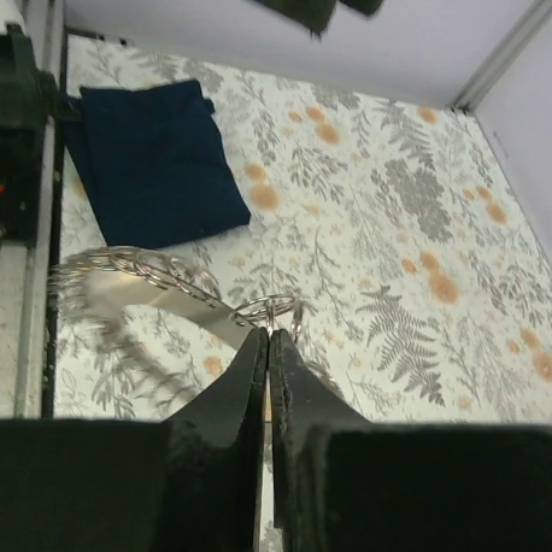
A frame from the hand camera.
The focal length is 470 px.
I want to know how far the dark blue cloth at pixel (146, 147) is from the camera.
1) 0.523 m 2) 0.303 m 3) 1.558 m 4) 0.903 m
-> 1) 0.523 m
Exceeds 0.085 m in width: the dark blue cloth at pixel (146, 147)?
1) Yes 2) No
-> 1) Yes
